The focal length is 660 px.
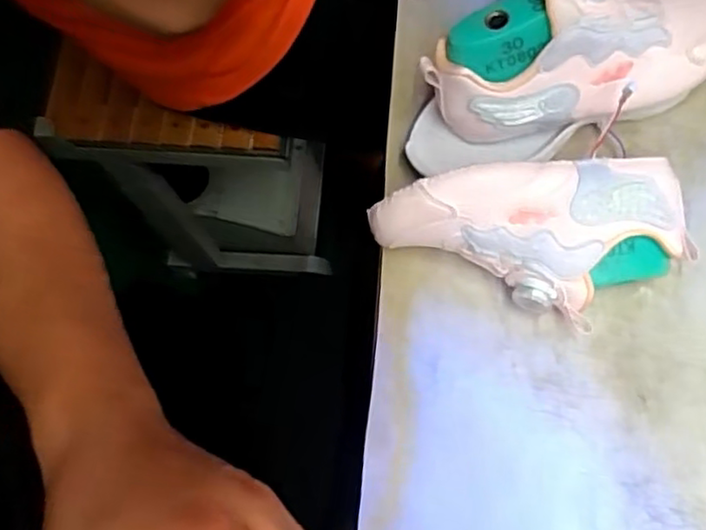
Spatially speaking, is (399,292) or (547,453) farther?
(399,292)

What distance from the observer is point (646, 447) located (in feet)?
1.264

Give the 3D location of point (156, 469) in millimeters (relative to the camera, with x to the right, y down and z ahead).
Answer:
(-80, 84, 275)

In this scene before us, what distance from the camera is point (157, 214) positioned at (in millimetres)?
970

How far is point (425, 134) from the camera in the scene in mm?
453

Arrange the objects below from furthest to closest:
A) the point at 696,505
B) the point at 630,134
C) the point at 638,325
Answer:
1. the point at 630,134
2. the point at 638,325
3. the point at 696,505

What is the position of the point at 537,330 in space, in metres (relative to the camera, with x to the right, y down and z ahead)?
(0.117, 0.041, 0.412)

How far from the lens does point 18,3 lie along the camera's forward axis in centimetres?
62.5

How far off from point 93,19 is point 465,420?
493mm

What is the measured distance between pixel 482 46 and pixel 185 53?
0.359 meters

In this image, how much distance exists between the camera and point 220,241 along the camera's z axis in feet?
3.520

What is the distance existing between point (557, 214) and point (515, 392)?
0.371 ft

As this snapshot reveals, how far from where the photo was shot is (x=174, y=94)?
70.0 cm

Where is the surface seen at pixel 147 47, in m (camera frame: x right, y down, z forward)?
(-0.195, -0.207, 0.639)

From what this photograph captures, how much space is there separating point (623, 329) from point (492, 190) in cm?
12.9

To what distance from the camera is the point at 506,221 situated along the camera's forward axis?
38.0cm

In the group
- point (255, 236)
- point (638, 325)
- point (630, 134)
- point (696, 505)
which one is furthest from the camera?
point (255, 236)

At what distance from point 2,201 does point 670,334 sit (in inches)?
15.44

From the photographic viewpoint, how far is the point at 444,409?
408 mm

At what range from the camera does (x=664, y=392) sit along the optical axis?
1.297 feet

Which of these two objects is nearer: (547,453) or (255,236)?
(547,453)

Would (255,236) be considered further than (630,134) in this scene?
Yes

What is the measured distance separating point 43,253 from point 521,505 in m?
0.297
